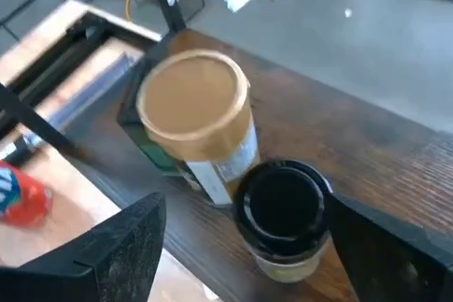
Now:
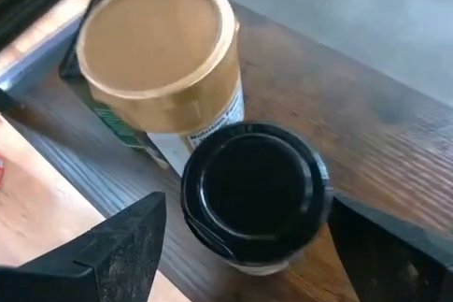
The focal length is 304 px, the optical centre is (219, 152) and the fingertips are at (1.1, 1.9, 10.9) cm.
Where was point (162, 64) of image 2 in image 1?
[197, 115]
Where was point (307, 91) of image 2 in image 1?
[310, 122]
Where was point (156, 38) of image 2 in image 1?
[193, 97]
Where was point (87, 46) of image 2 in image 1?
[144, 105]
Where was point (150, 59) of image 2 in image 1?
[189, 111]
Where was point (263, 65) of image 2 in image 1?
[271, 102]
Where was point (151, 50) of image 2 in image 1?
[190, 105]
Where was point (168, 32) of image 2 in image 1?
[201, 92]
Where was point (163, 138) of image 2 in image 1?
[198, 165]
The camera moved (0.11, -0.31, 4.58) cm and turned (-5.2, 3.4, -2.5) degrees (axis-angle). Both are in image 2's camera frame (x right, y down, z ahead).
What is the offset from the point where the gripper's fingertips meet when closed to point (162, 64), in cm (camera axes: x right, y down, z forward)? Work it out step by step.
Same point in image 1: (197, 115)
Lens distortion: small
Without the rotation = (197, 115) rotated by (5.2, -3.4, 2.5) degrees = (181, 85)
Disparity in y = 85 - 64 = 21 px
Pixels from centre = 85 - 152 = -67 px
Depth = (focal length * move down - pixels from centre * move ahead) / disparity = (304 * (-0.31) - (-67) * 4.58) / 21 = (-94.24 - (-306.86)) / 21 = 212.62 / 21 = 10.1 cm
Right of the camera = (x - centre x) * depth / focal length = (162 - 219) * 10.1 / 304 = -1.9 cm
Down from the camera = (y - centre y) * depth / focal length = (64 - 152) * 10.1 / 304 = -2.9 cm
Offset = (right, down, depth) - fingertips = (-1.9, -2.9, 10.1) - (1.1, 1.9, 10.9) = (-3.0, -4.8, -0.8) cm
Between the fingers? no
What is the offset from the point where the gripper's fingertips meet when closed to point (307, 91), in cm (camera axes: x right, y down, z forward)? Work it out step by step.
Same point in image 1: (310, 122)
Lens distortion: small
Without the rotation = (310, 122) rotated by (5.2, -3.4, 2.5) degrees = (293, 98)
Disparity in x = 293 - 307 = -14 px
Pixels from centre = 293 - 219 = 74 px
Depth = (focal length * move right - pixels from centre * move ahead) / disparity = (304 * 0.11 - 74 * 4.58) / (-14) = (33.44 - 338.92) / (-14) = -305.48 / (-14) = 21.8 cm
Right of the camera = (x - centre x) * depth / focal length = (307 - 219) * 21.8 / 304 = 6.3 cm
Down from the camera = (y - centre y) * depth / focal length = (91 - 152) * 21.8 / 304 = -4.4 cm
Offset = (right, down, depth) - fingertips = (6.3, -4.4, 21.8) - (1.1, 1.9, 10.9) = (5.2, -6.3, 10.9) cm
Between the fingers? no
